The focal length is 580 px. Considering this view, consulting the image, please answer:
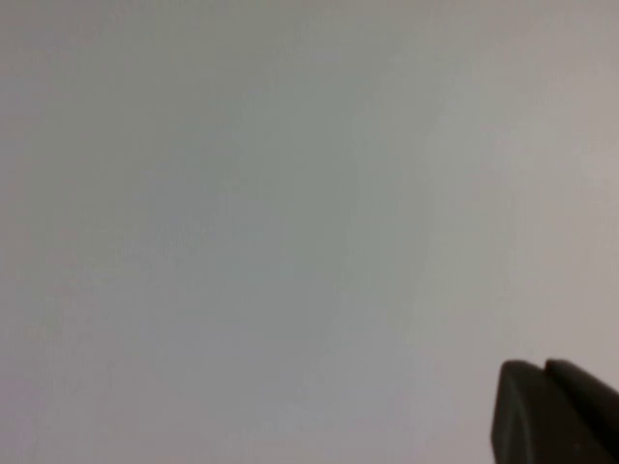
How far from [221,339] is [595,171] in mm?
251

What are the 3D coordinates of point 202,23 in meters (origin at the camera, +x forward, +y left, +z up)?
(0.346, 0.058, 0.127)

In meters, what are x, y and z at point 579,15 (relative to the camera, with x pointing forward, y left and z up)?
(0.361, -0.171, 0.137)

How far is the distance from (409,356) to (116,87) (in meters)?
0.238

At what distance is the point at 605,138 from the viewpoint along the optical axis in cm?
36.3

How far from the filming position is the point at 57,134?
34.2cm

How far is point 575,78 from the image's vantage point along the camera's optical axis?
361 mm

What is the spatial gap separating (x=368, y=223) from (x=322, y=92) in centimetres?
8.4

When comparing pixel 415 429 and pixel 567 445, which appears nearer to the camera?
pixel 567 445

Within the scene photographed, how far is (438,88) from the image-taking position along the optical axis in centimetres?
35.6

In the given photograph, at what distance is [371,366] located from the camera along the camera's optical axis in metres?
0.357

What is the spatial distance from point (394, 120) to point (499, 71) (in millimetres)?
72

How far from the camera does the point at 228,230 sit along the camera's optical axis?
349 mm

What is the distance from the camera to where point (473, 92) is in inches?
14.07

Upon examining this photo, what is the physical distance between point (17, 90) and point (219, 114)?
0.115m

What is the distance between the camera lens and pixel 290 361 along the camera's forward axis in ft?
1.160

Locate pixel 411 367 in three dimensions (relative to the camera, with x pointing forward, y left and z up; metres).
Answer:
(0.359, -0.067, -0.079)

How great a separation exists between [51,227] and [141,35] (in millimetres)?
124

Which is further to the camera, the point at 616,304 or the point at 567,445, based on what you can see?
the point at 616,304

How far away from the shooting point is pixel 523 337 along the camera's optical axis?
36.5cm
